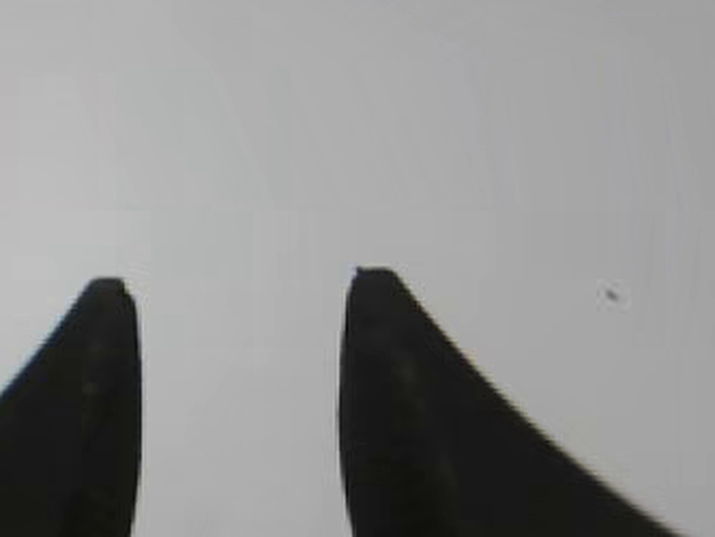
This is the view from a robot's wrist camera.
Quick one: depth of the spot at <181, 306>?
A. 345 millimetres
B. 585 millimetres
A.
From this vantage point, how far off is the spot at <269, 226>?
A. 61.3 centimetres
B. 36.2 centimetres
B.
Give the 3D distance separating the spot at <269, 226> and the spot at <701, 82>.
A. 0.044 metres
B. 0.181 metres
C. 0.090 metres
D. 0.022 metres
B.
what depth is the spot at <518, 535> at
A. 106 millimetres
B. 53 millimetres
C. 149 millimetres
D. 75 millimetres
D.
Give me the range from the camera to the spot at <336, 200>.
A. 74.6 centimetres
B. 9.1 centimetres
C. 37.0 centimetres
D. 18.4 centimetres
C.
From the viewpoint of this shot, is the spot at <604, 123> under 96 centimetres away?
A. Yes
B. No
A.
